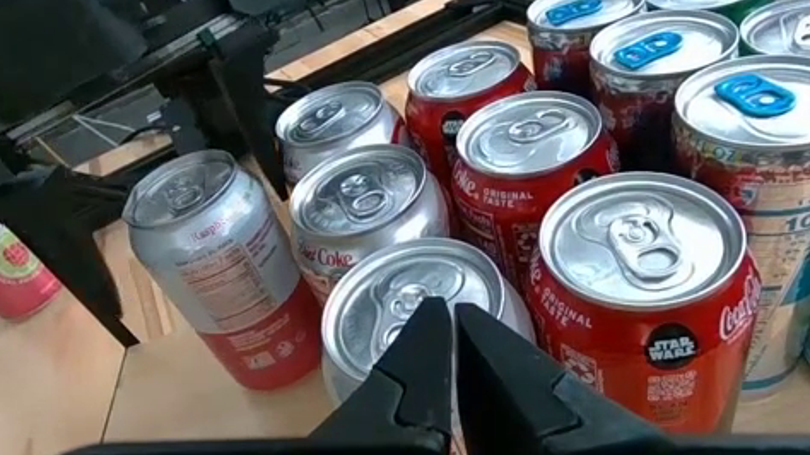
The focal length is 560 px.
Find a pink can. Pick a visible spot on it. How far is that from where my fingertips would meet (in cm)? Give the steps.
Where the fingertips would meet: at (465, 321), depth ≈ 10.9 cm
Pink can: at (223, 267), depth ≈ 23.4 cm
Forward = object depth − fingertip depth = 23.4 − 10.9 = 12.5 cm
Right of the fingertips ≈ -9.0 cm
Down from the fingertips ≈ -0.1 cm
Straight-line distance = √(forward² + right² + down²) = √(12.5² + (-9.0)² + (-0.1)²) = 15.4 cm
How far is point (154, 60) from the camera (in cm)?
23.4
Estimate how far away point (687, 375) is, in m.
0.148
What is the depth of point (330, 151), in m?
0.242
